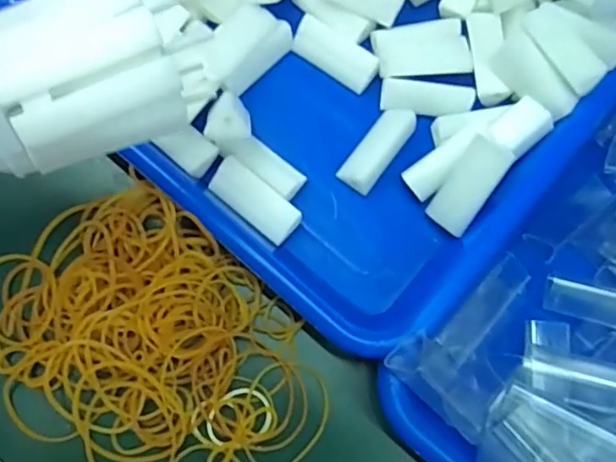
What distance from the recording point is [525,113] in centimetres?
27.6

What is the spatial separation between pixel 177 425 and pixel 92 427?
1.52 inches

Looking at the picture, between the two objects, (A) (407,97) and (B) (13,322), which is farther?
(A) (407,97)

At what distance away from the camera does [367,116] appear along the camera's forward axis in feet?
0.97

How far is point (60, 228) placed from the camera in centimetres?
28.1

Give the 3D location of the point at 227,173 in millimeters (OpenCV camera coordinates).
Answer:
(-39, -28, 275)

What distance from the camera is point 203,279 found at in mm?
261

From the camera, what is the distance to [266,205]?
273 millimetres

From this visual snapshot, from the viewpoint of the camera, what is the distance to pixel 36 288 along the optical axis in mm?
270

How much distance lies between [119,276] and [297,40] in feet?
0.49

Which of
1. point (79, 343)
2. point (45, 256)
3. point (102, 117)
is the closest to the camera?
point (102, 117)

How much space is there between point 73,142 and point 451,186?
17.4cm

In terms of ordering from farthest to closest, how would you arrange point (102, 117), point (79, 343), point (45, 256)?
point (45, 256) > point (79, 343) > point (102, 117)

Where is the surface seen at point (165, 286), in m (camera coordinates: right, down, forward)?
(-0.063, 0.024, 0.251)

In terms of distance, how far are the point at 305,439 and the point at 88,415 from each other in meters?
0.10

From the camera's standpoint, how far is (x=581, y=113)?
27.5cm

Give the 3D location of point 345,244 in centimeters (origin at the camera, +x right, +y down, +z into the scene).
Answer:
(1.9, 0.7, 28.0)

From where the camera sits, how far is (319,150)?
291mm

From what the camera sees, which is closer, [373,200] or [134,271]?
[134,271]

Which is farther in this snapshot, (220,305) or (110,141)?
(220,305)

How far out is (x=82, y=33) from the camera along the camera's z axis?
0.494 feet

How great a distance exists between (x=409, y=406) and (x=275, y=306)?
3.13 inches

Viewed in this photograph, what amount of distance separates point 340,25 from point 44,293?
7.81 inches
